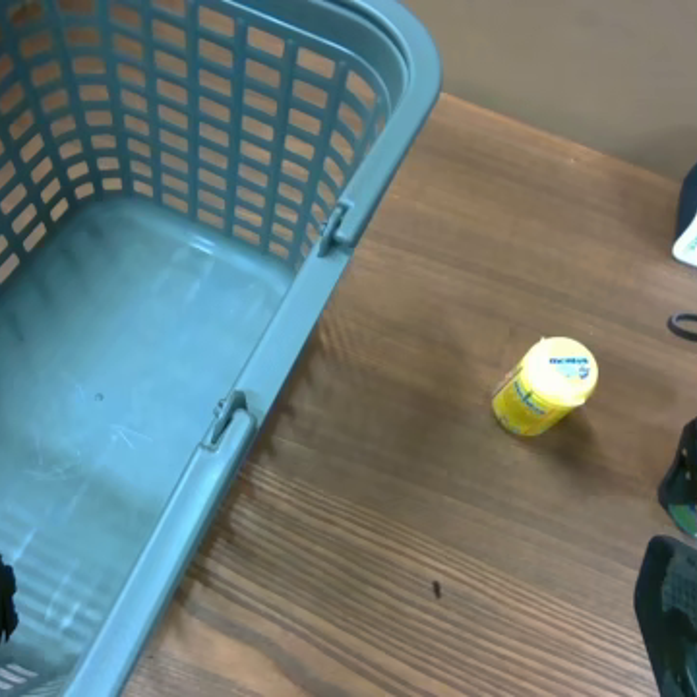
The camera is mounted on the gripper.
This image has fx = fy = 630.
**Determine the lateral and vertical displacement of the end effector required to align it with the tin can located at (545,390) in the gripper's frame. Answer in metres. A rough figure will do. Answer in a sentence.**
Go 0.17 metres right and 0.17 metres down.

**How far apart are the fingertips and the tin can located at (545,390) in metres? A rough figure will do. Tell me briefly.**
Looks like 0.42 metres.

